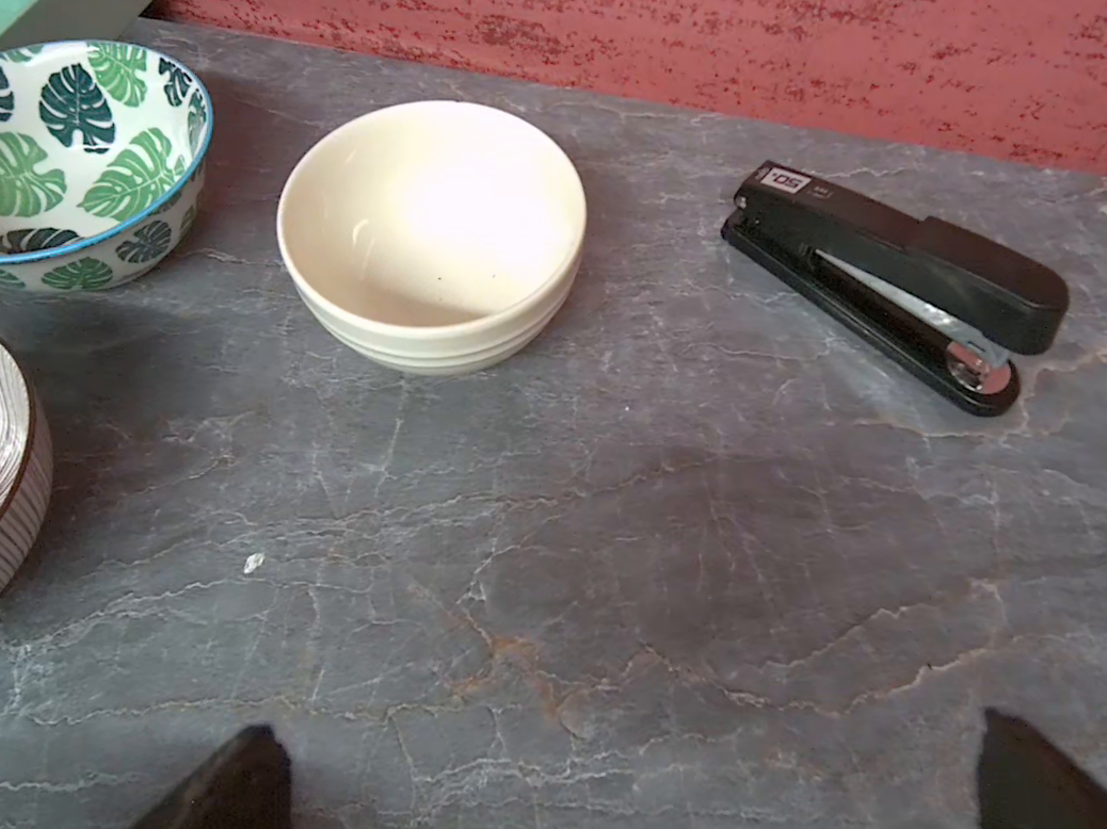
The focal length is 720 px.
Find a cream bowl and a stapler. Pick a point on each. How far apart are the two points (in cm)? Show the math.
Cream bowl: pixel (431, 207), depth: about 31.8 cm
Stapler: pixel (943, 296), depth: about 29.9 cm
Gap across the image: about 22.1 cm
Depth gap = 31.8 - 29.9 = 1.9 cm
Straight-line distance = sqrt(gap across the image^2 + depth gap^2) = sqrt(22.1^2 + 1.9^2) = 22.2 cm
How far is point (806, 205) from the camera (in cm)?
32.4
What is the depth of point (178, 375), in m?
0.293
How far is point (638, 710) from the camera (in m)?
0.241
